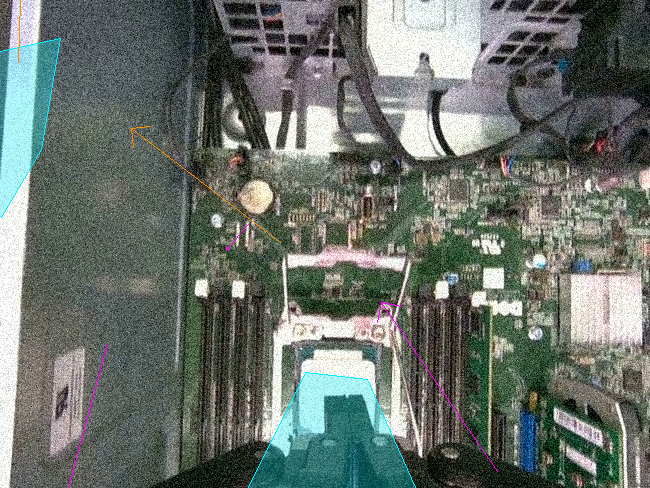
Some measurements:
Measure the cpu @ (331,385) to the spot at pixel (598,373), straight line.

Approximately 16.4 cm

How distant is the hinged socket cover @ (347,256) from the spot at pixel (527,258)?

Approximately 11.1 cm

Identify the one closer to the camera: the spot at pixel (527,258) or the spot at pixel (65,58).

The spot at pixel (65,58)

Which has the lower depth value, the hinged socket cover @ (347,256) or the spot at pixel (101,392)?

The spot at pixel (101,392)

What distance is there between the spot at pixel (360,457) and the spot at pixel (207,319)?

Approximately 15.1 cm

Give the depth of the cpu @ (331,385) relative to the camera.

Approximately 23.0 cm

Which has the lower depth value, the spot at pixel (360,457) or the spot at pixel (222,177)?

The spot at pixel (360,457)

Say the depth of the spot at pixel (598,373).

Approximately 24.4 cm

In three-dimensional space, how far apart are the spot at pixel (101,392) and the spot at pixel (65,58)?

Approximately 11.5 cm

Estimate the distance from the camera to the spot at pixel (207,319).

Approximately 23.7 cm

